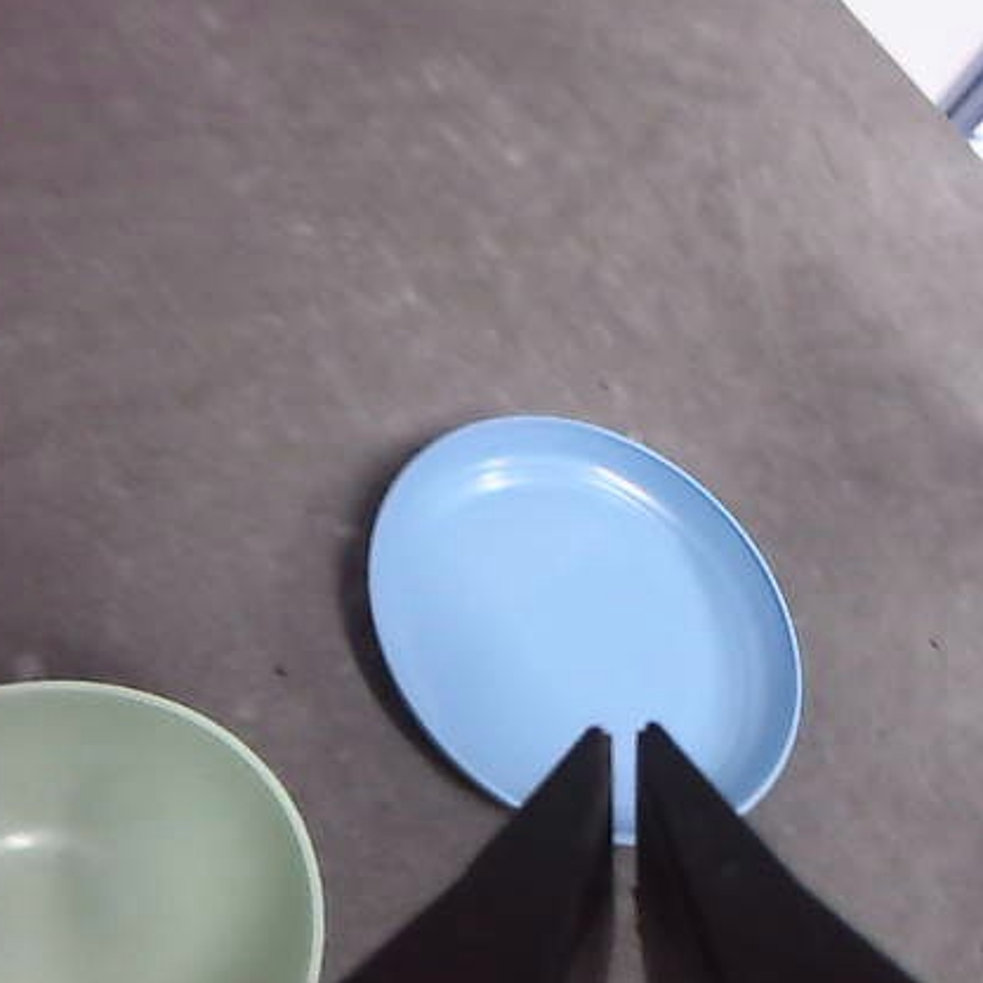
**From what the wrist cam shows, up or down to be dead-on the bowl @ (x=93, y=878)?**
Down.

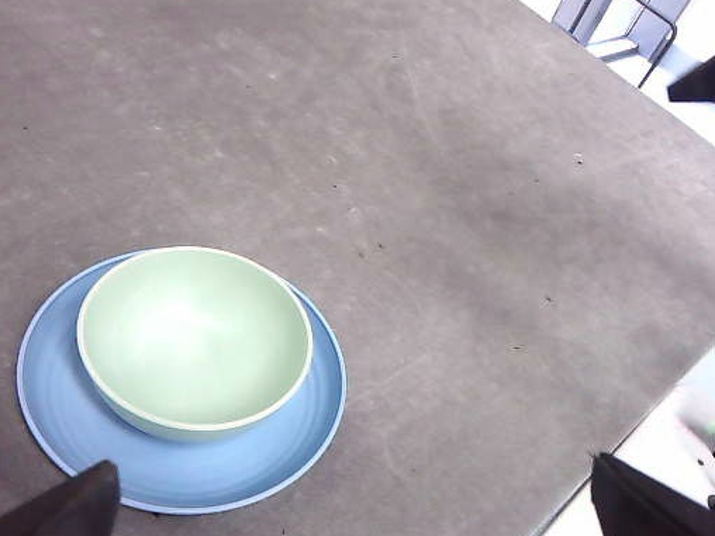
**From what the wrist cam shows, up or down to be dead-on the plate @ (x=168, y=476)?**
Down.

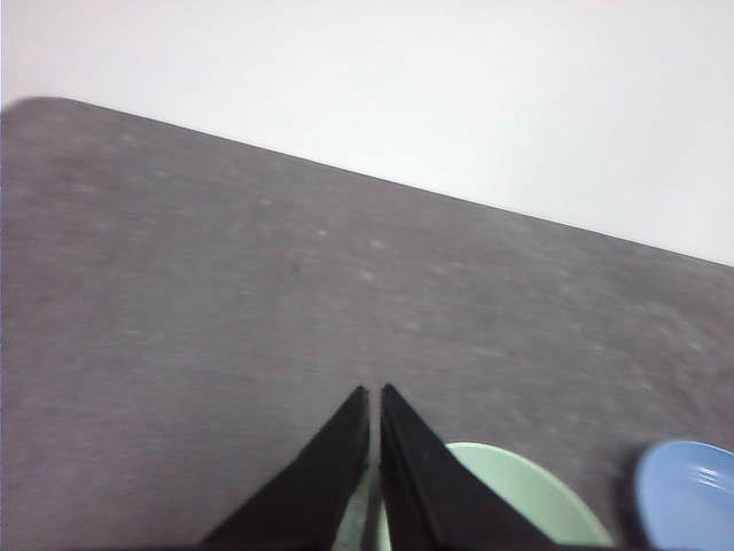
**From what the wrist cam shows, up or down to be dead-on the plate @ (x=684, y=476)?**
Down.

